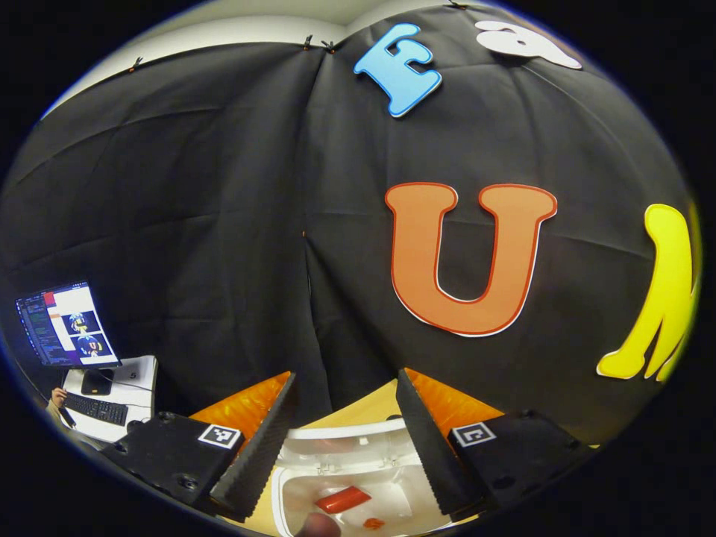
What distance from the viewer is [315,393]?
2.494ft

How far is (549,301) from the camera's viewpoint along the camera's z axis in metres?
0.26

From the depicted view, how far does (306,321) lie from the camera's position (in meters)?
0.69

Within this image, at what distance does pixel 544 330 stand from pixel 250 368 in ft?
2.67

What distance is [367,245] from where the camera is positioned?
51.7 centimetres

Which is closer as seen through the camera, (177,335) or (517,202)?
(517,202)

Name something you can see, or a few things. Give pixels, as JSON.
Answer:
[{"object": "bin", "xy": [355, 477]}]

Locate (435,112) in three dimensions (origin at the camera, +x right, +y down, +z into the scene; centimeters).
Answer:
(14.4, -32.5, 33.3)

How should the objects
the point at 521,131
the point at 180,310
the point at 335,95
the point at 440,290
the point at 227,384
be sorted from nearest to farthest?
the point at 521,131, the point at 440,290, the point at 335,95, the point at 180,310, the point at 227,384

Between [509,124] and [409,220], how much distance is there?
278mm

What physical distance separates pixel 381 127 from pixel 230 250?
19.99 inches

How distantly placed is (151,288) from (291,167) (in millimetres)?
578

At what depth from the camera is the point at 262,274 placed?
616 mm

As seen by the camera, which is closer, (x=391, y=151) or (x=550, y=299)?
(x=550, y=299)

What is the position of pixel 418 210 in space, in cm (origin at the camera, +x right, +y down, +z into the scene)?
(11.0, -12.0, 41.6)

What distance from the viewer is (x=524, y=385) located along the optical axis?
0.968ft

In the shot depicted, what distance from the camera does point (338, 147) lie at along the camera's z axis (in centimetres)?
50.2

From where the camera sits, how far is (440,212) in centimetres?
38.2
